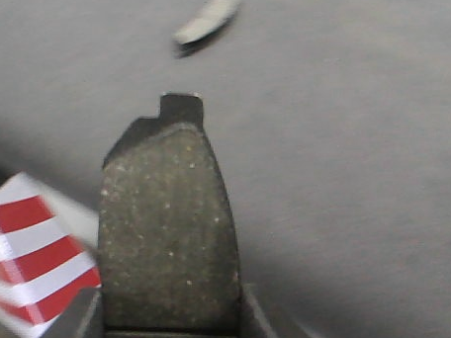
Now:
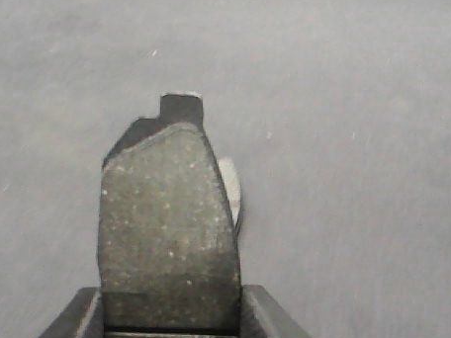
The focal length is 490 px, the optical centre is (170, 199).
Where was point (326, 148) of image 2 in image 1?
out of view
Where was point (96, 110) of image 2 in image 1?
[410, 11]
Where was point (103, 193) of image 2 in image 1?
moved
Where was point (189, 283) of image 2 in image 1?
moved
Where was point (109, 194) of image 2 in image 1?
moved
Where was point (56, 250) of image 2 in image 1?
[385, 109]
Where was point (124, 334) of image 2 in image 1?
moved
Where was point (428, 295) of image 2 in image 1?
out of view
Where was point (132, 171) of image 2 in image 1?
moved
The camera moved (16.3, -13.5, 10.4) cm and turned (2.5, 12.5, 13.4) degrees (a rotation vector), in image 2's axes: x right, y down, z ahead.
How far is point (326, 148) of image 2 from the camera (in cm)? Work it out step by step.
Match in image 1: out of view, so can't triangulate
Estimated depth: about 42.8 cm
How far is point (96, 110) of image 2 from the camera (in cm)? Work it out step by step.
Match in image 1: (410, 11)
Lens distortion: small
With the camera's turn undone = (410, 11) rotated by (-2.5, -12.5, -13.4) degrees = (244, 12)
Parallax in x = 244 - 96 = 148 px
Pixels from centre = 244 - 170 = 74 px
Depth = (focal length * move right - pixels from centre * move ahead) / parallax = (490 * 16.3 - 74 * 10.4) / 148 = (7987 - 769.6) / 148 = 7217.4 / 148 = 48.8 cm
